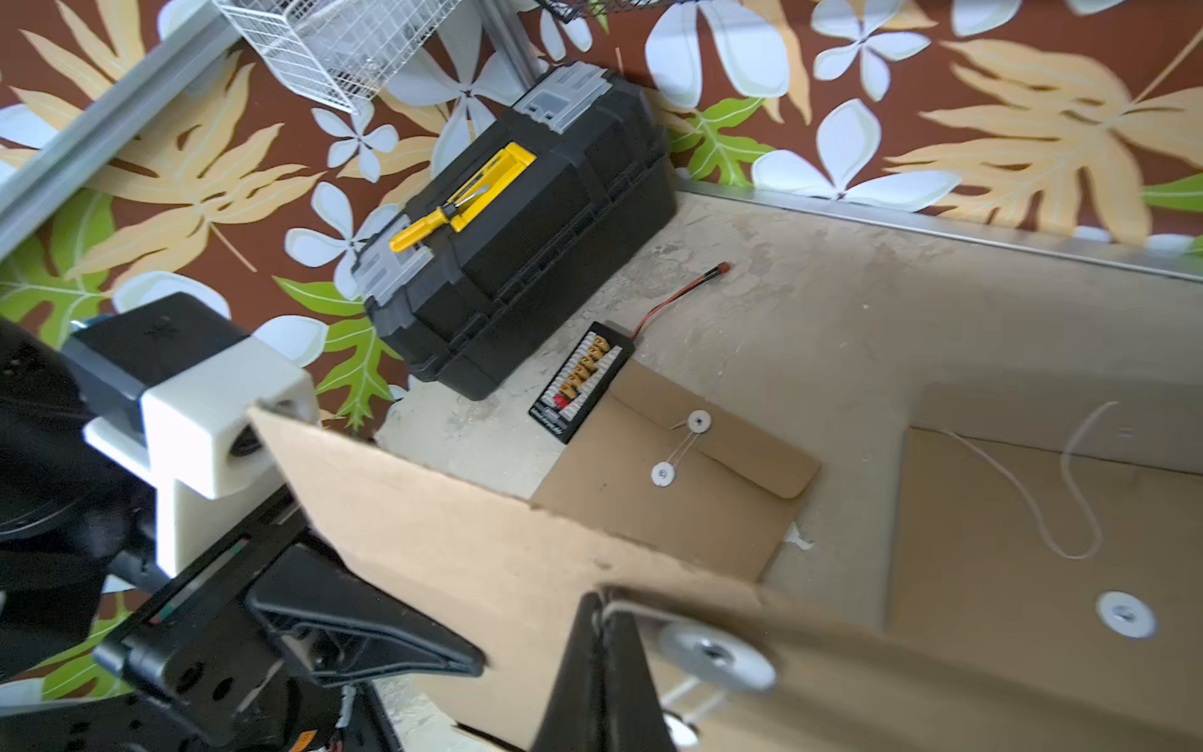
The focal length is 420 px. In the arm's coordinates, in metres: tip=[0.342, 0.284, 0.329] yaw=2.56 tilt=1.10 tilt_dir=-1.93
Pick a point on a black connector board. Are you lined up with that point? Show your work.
Black connector board: at (561, 408)
Where the gripper would land if lowered straight down: (756, 660)
Gap right in the image ≈ -0.178 m
Gap up in the image ≈ 0.240 m
Image right, in the arm's axes = (cos(yaw), sin(yaw)) = (cos(2.56), sin(2.56)) = (-0.836, 0.549)
Image up, in the arm's axes = (-sin(yaw), cos(yaw)) = (-0.549, -0.836)
Move = gap right × image right + gap up × image up = -0.178 × (-0.836, 0.549) + 0.240 × (-0.549, -0.836) = (0.017, -0.298) m
Target = tip + move = (0.342, 0.284) + (0.017, -0.298) = (0.359, -0.014) m
Distance to move = √(0.017² + (-0.298)²) = 0.298 m
Lined up (within 0.02 m)? 0.298 ≥ 0.02, so no
